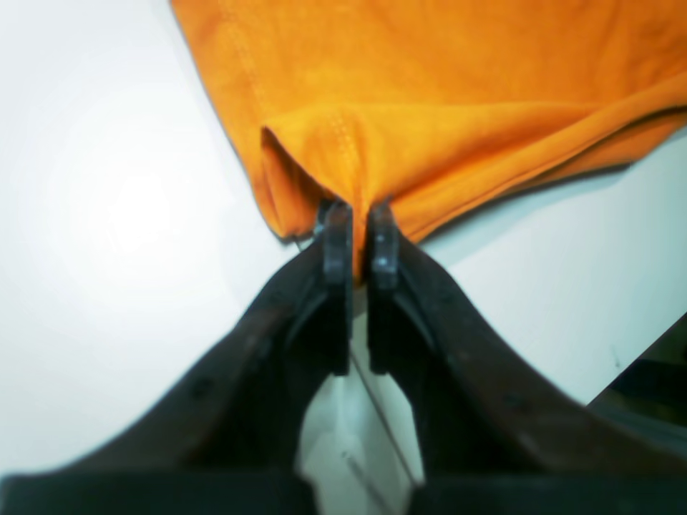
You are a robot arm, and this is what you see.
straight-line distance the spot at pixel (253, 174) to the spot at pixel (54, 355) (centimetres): 9.3
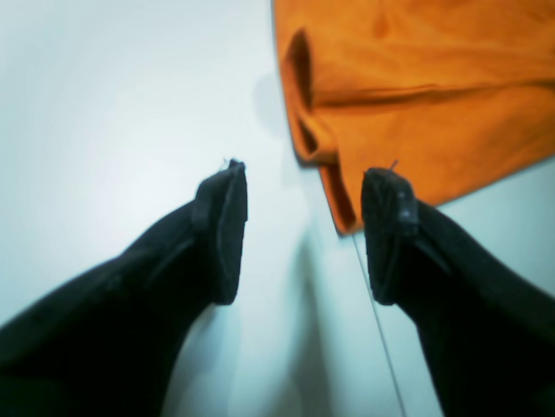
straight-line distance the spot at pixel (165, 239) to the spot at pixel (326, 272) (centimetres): 12.7
